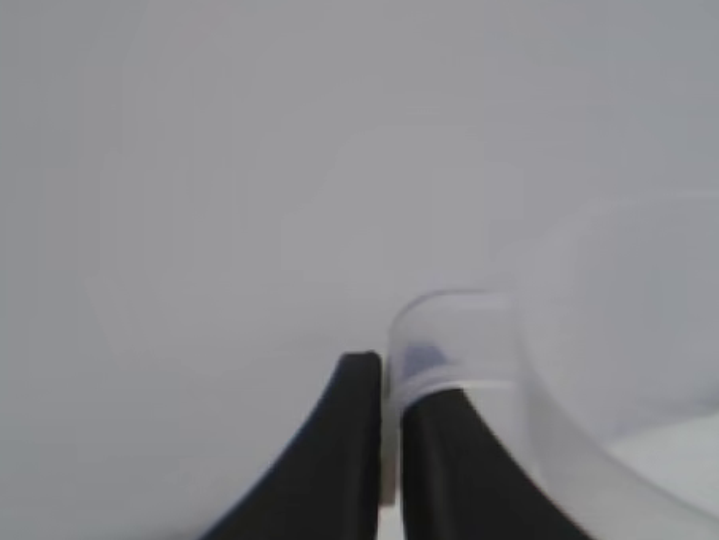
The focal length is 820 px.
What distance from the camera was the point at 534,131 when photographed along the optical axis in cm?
33.1

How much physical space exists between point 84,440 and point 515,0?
24.1cm

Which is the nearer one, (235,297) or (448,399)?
(448,399)

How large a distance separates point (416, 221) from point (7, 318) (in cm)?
16.3

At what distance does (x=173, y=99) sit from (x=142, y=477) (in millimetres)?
151

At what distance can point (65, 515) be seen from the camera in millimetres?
338

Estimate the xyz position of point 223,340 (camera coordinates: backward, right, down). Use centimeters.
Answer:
(-33.6, -5.5, 2.8)

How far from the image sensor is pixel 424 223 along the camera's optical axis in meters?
0.34

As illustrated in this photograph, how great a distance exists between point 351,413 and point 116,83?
237mm

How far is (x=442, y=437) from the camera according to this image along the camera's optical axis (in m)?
0.10

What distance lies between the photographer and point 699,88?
1.104 ft

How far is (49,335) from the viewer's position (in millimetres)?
326

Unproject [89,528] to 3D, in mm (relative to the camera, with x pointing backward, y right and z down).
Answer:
(-342, -108, 103)

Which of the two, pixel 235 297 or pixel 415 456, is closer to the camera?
pixel 415 456

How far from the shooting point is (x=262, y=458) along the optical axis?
13.66 inches

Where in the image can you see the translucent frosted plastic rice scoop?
(621,389)

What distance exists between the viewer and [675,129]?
34.0cm

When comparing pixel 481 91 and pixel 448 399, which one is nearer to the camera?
pixel 448 399
